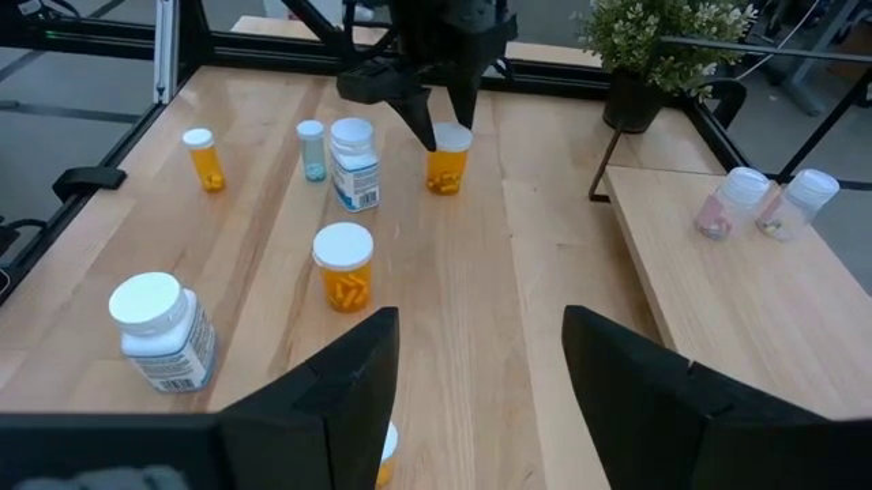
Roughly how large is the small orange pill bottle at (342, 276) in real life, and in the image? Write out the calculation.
Physical size ≈ 7.4 cm
Edge pixels: (342, 222), (342, 311)
Apparent size = 311 - 222 = 89 px
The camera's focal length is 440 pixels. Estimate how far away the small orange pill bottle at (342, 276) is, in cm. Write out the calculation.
Distance = focal length × physical size / apparent size = 440 × 7.4 / 89 = 36.6 cm
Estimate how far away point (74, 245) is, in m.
0.390
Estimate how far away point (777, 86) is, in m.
2.727
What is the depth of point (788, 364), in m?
0.319
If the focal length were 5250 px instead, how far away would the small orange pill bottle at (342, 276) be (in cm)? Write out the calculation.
Distance = focal length × physical size / apparent size = 5250 × 7.4 / 89 = 436.5 cm
